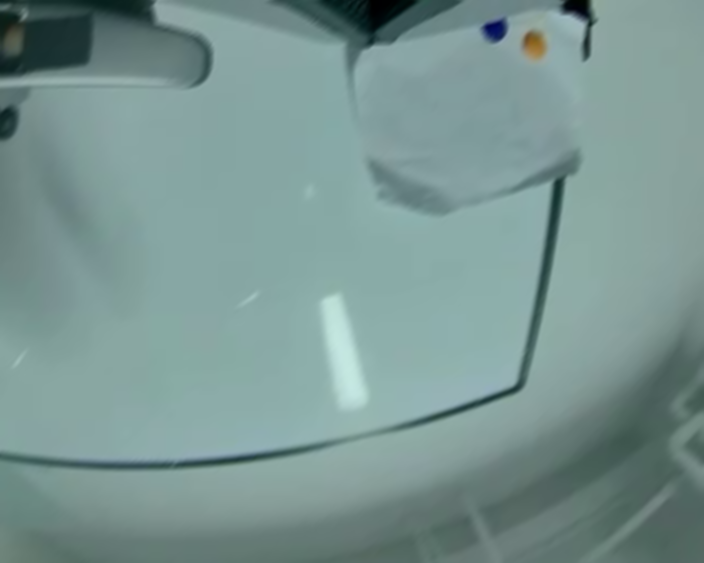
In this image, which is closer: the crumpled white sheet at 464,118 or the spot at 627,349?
crumpled white sheet at 464,118

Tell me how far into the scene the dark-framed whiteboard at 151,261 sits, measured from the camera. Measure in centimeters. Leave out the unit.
33.7

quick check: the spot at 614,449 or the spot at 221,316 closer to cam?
spot at 221,316

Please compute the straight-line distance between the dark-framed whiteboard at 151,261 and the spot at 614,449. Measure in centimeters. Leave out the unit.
280.6

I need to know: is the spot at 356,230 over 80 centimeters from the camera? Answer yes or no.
no

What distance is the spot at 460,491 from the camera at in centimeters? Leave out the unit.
159.3

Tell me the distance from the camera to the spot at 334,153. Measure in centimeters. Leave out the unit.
31.0

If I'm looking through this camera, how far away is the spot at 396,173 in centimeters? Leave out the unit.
30.3

